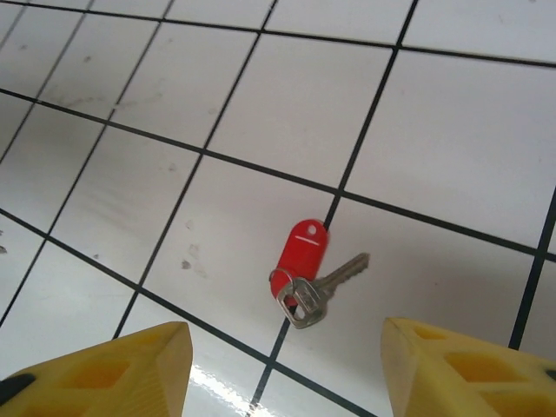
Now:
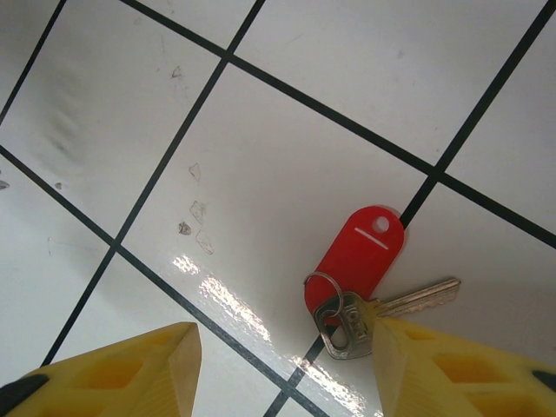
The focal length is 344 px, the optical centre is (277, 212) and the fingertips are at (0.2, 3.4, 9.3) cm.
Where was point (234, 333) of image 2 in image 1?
[227, 330]
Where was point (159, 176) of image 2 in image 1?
[166, 234]
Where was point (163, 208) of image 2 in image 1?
[170, 254]
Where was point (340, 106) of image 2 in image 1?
[275, 165]
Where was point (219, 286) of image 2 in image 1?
[212, 298]
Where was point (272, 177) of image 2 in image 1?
[239, 217]
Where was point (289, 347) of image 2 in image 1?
[267, 330]
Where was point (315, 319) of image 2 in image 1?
[279, 302]
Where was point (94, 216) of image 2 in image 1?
[122, 271]
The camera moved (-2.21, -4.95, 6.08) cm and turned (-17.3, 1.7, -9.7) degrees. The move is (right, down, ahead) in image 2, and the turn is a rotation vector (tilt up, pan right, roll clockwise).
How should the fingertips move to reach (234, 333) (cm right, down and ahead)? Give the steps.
In image 1: (227, 330)
Lens distortion: small
With the camera's turn undone = (227, 330) rotated by (17.3, -1.7, 9.7) degrees = (210, 212)
Parallax in y = 212 − 333 = -121 px
Pixels from centre = 212 − 212 = 0 px
Depth = (focal length × move down − pixels from centre × move ahead) ÷ parallax = (344 × (-4.95) − 0 × 6.08) ÷ (-121) = (-1702.8 − 0) ÷ (-121) = -1702.8 ÷ (-121) = 14.1 cm
Right of the camera = (x − centre x) × depth ÷ focal length = (234 − 277) × 14.1 ÷ 344 = -1.8 cm
Down from the camera = (y − centre y) × depth ÷ focal length = (333 − 212) × 14.1 ÷ 344 = 5.0 cm
From the fingertips = (right, down, depth) − fingertips = (-1.8, 5.0, 14.1) − (0.2, 3.4, 9.3) = (-2.0, 1.6, 4.8) cm
Between the fingers? no
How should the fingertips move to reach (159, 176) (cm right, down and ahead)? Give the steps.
In image 1: (166, 234)
Lens distortion: small
With the camera's turn undone = (166, 234) rotated by (17.3, -1.7, 9.7) degrees = (157, 107)
Parallax in y = 107 − 176 = -69 px
Pixels from centre = 107 − 212 = -105 px
Depth = (focal length × move down − pixels from centre × move ahead) ÷ parallax = (344 × (-4.95) − (-105) × 6.08) ÷ (-69) = (-1702.8 − (-638.4)) ÷ (-69) = -1064.4 ÷ (-69) = 15.4 cm
Right of the camera = (x − centre x) × depth ÷ focal length = (159 − 277) × 15.4 ÷ 344 = -5.3 cm
Down from the camera = (y − centre y) × depth ÷ focal length = (176 − 212) × 15.4 ÷ 344 = -1.6 cm
From the fingertips = (right, down, depth) − fingertips = (-5.3, -1.6, 15.4) − (0.2, 3.4, 9.3) = (-5.5, -5.0, 6.1) cm
Between the fingers? no
